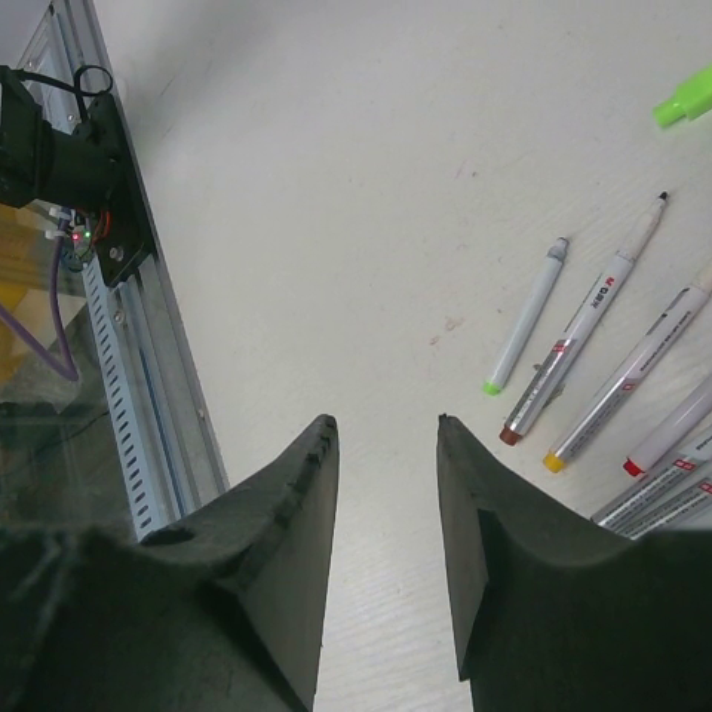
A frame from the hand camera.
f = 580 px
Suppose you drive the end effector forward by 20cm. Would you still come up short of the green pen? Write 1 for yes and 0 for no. 0
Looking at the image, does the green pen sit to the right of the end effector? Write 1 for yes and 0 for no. 1
